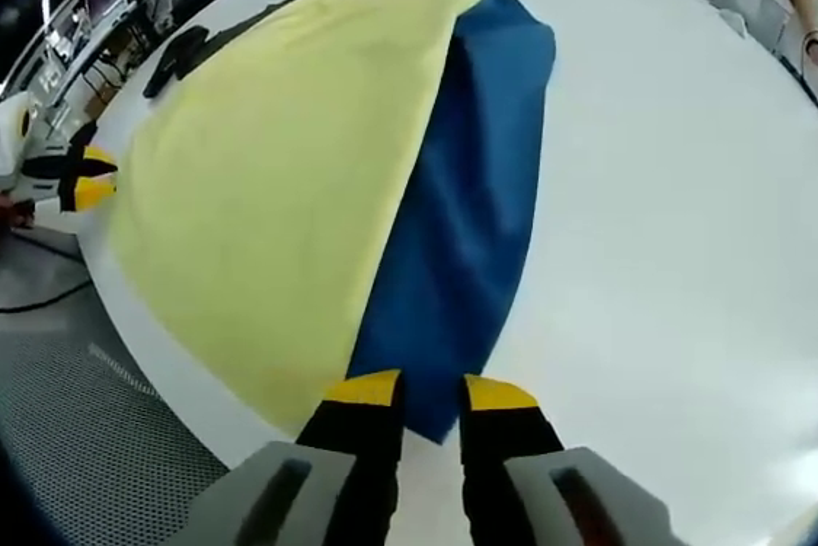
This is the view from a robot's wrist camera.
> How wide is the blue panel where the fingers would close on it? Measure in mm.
63 mm
